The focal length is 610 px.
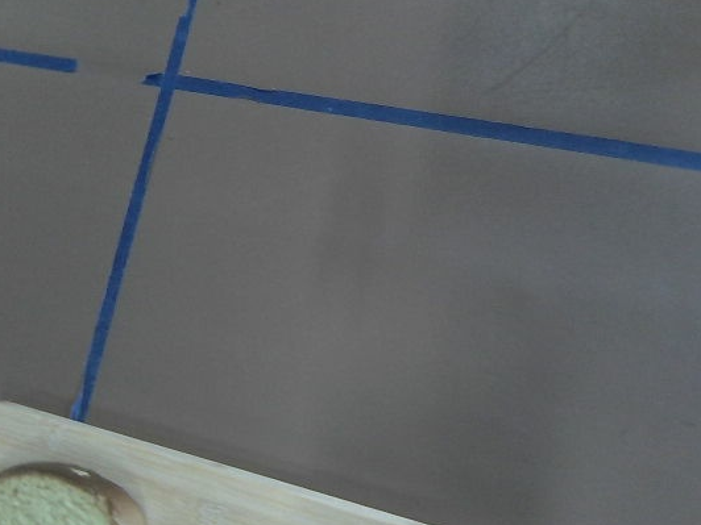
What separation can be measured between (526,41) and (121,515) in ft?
1.184

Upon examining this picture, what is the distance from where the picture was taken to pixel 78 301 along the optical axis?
401 millimetres

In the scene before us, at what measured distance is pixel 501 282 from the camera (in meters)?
0.348

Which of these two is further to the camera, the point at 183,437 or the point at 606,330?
the point at 183,437

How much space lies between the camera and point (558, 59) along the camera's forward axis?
0.359 m

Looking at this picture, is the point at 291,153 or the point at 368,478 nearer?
the point at 368,478

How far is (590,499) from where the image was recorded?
1.064ft

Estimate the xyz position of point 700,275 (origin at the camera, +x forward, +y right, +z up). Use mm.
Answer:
(329, 188, -7)

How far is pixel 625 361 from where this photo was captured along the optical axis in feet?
1.084

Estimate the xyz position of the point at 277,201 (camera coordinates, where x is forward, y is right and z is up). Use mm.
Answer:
(382, -46, 38)

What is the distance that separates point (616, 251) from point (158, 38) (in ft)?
1.060

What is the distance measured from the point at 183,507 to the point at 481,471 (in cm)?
17.2

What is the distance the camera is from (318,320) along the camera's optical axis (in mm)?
367

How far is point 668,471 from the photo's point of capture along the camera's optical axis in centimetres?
31.9

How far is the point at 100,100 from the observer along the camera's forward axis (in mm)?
417

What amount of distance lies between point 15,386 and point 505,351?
1.037 ft

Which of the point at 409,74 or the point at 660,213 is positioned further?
the point at 409,74

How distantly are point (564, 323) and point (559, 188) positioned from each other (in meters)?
0.076

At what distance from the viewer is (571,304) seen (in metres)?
0.340

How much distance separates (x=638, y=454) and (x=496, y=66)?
0.764 ft

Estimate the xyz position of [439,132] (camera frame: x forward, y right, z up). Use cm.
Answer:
(36.7, 5.3, 7.9)
